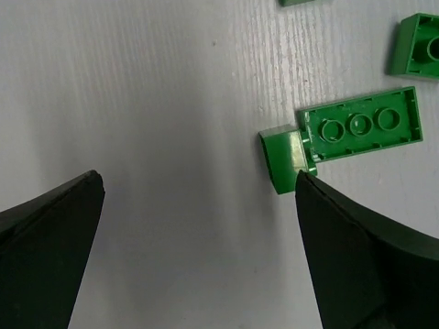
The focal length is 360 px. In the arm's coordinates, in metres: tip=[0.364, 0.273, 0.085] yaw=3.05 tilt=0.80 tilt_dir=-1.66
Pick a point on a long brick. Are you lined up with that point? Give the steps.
Long brick: pixel (362, 124)
Spot straight below the gripper: (203, 156)
Error right in the image ≈ 0.092 m
Error up in the image ≈ 0.022 m
Image right, in the arm's axes = (cos(yaw), sin(yaw)) = (cos(3.05), sin(3.05)) = (-0.996, 0.091)
Image up, in the arm's axes = (-sin(yaw), cos(yaw)) = (-0.091, -0.996)
Move = error right × image right + error up × image up = 0.092 × (-0.996, 0.091) + 0.022 × (-0.091, -0.996) = (-0.094, -0.014) m
New position = tip + move = (0.364, 0.273) + (-0.094, -0.014) = (0.270, 0.259) m
Distance to move = √((-0.094)² + (-0.014)²) = 0.095 m
Lined up (within 0.02 m)? 0.095 ≥ 0.02, so no
